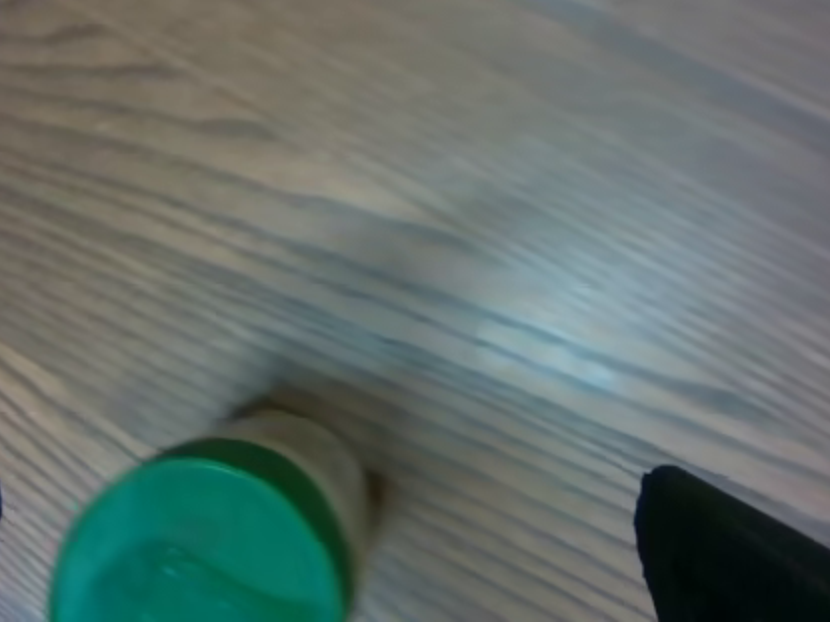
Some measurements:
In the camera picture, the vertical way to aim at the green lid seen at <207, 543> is down.
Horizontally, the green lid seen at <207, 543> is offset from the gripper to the left.
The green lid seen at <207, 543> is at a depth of 13.8 cm.
